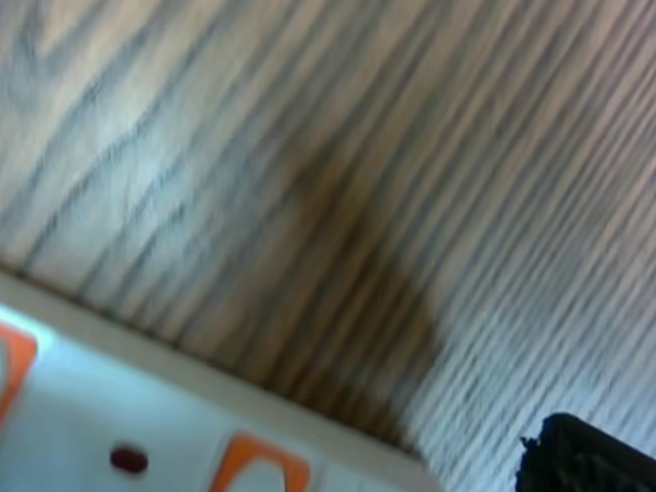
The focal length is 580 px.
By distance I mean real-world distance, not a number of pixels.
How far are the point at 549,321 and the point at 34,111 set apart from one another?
11.7 centimetres

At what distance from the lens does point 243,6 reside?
0.114m

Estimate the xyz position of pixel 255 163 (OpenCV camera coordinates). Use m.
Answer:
(-0.015, -0.017, 0.119)

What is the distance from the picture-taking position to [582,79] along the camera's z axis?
0.122 meters

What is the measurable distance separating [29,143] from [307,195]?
0.194ft

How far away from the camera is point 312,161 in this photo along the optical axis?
12.0 cm

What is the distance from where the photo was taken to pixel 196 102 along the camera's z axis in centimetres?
11.6

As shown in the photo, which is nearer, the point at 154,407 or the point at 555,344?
the point at 154,407

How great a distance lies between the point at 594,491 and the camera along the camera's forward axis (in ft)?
0.281

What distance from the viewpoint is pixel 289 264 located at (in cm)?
12.2

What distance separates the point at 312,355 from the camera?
0.410ft

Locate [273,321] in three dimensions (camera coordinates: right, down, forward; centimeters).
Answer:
(-1.2, 1.6, 12.3)

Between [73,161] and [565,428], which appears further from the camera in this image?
[73,161]

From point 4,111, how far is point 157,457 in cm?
7.6

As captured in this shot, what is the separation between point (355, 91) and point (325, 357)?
0.183ft

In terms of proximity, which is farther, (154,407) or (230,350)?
(230,350)

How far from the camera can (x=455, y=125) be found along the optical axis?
12.1 centimetres

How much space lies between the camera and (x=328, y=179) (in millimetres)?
120

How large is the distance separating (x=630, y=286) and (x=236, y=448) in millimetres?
88

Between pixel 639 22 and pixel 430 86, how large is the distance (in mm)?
43

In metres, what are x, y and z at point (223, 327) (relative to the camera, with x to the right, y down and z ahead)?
(-0.023, 0.017, 0.122)
